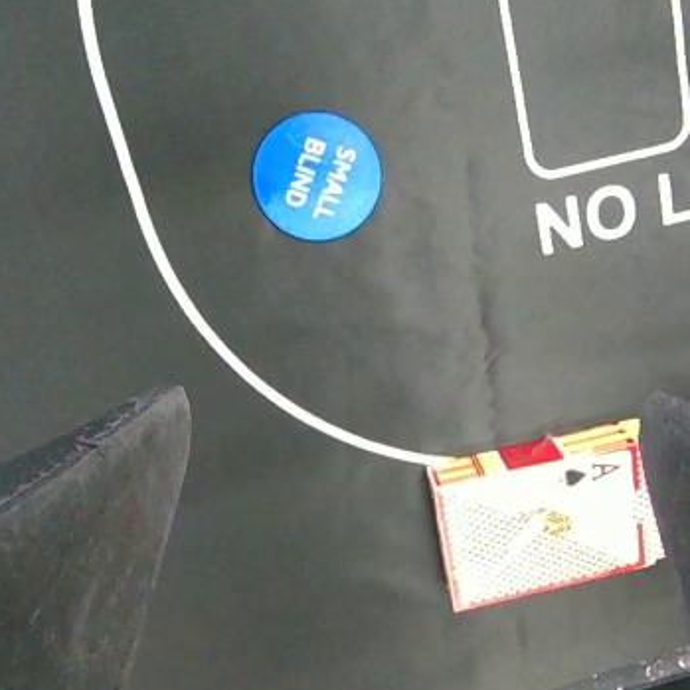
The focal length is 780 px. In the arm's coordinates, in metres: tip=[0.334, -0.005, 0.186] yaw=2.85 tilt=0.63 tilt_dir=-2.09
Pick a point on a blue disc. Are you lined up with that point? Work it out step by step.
Blue disc: at (315, 169)
Spot straight below the gripper: (345, 249)
Gap right in the image ≈ -0.011 m
Gap up in the image ≈ 0.032 m
Image right, in the arm's axes = (cos(yaw), sin(yaw)) = (cos(2.85), sin(2.85)) = (-0.958, 0.287)
Image up, in the arm's axes = (-sin(yaw), cos(yaw)) = (-0.287, -0.958)
Move = gap right × image right + gap up × image up = -0.011 × (-0.958, 0.287) + 0.032 × (-0.287, -0.958) = (0.001, -0.034) m
Target = tip + move = (0.334, -0.005) + (0.001, -0.034) = (0.335, -0.039) m
Length of the move = √(0.001² + (-0.034)²) = 0.034 m
Lined up (within 0.02 m)? 0.034 ≥ 0.02, so no
